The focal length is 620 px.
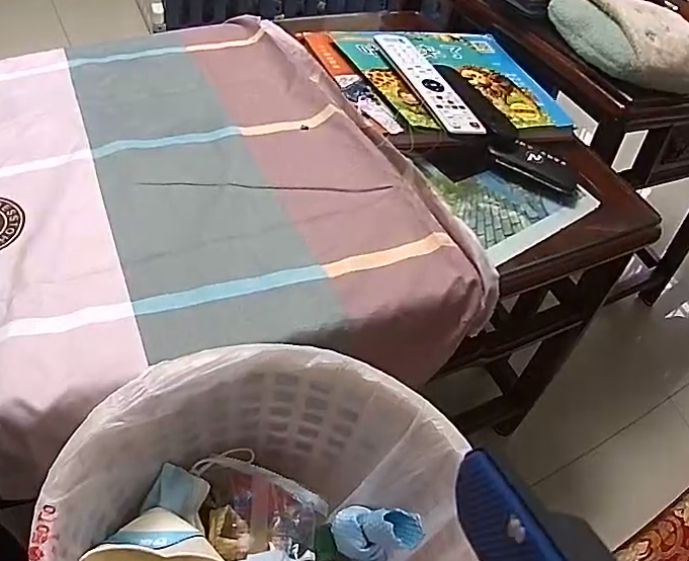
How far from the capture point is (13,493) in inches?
15.64

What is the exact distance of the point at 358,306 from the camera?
48.6cm

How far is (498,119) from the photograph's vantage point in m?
0.66

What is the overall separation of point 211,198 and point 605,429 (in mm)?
836

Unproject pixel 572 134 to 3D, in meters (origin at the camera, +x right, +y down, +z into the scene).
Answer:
(0.291, -0.177, 0.729)

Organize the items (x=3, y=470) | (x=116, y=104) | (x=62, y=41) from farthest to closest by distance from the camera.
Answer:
(x=62, y=41) > (x=116, y=104) > (x=3, y=470)

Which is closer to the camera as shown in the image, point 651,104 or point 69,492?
point 69,492

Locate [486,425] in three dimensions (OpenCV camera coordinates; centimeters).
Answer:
(22.4, 21.9, 92.7)

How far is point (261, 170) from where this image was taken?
0.58 m

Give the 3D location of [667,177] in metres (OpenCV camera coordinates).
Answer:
(0.528, -0.158, 0.898)

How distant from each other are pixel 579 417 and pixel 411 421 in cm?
74.2

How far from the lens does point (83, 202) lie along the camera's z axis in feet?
1.69

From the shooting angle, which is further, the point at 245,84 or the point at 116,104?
the point at 245,84

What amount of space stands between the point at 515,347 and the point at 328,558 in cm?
39.7

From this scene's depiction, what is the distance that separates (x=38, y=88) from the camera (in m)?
0.64

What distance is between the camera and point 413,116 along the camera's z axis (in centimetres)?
64.1

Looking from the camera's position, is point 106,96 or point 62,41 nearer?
point 106,96

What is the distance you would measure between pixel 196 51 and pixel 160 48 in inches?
1.90

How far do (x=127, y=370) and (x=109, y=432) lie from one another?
0.182ft

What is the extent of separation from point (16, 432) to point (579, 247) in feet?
1.74

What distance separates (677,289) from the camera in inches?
53.12

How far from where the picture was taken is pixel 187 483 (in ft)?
1.45

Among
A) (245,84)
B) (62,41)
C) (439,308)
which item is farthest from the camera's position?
(62,41)
